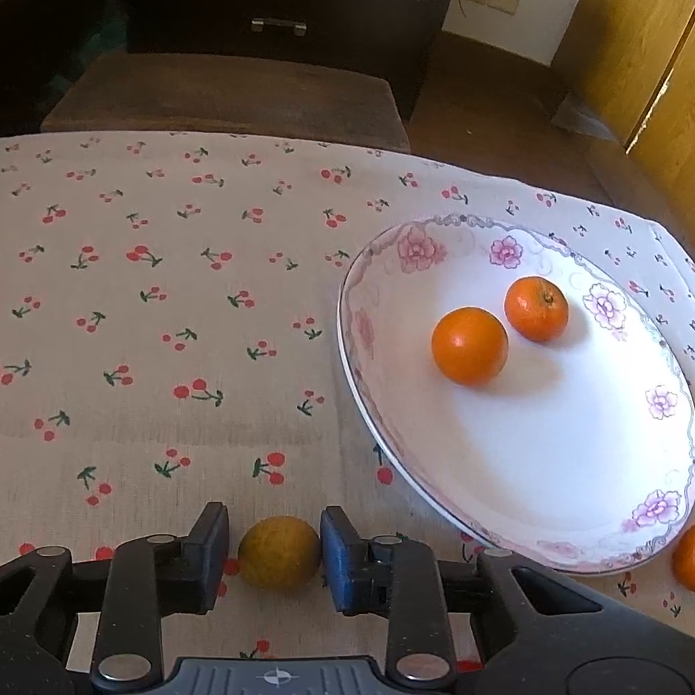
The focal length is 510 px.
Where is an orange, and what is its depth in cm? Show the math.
Position in the image: (467, 339)
Opposite edges: (469, 307), (469, 385)
Span in the image = 385 - 307 = 78 px
Actual span ≈ 3.2 cm
Depth = focal length * actual span / span in the image = 510 * 3.2 / 78 = 20.9 cm
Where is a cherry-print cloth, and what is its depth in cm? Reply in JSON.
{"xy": [92, 339], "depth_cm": 20.9}
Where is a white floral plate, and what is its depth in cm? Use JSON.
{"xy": [569, 461], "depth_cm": 19.9}
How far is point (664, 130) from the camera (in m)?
0.655
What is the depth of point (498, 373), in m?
0.220
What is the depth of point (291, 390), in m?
0.209
